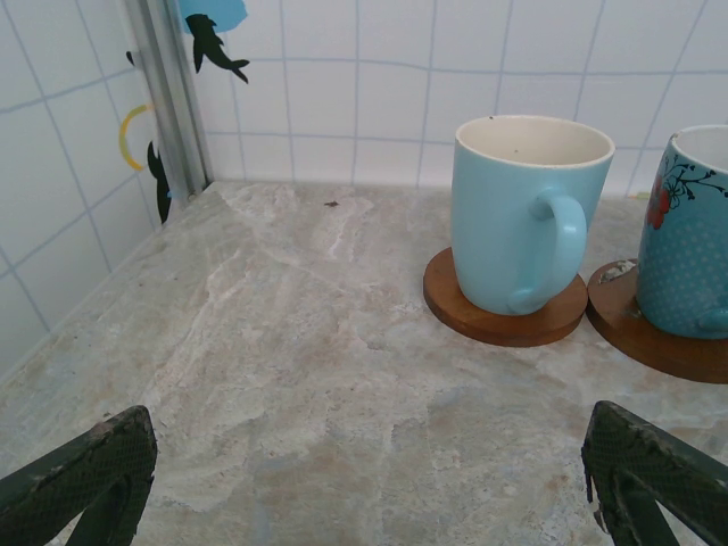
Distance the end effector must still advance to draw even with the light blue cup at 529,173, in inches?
5.5 in
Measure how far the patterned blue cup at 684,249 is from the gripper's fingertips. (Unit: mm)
218 mm
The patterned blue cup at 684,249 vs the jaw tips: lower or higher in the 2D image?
higher
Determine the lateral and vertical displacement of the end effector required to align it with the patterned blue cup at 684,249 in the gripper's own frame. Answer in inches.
right by 6.5 in and down by 0.8 in
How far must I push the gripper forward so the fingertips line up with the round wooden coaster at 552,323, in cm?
16.2 cm
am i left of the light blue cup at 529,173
yep
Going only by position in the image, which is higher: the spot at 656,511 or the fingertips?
the fingertips
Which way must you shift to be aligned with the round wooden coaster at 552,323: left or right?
right
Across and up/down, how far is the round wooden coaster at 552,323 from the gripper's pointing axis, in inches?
right by 4.6 in and down by 3.2 in
